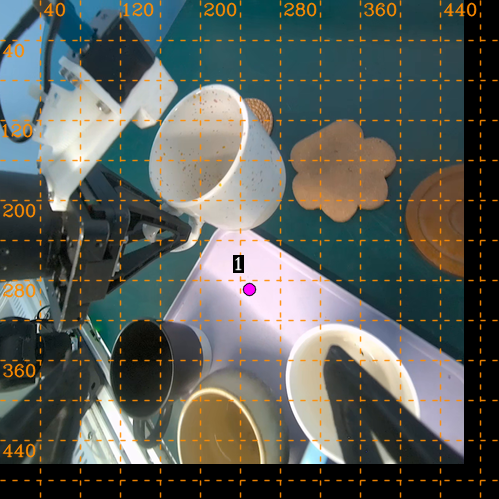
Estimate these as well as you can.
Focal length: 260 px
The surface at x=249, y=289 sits 261 millimeters from the gripper's fingertips.
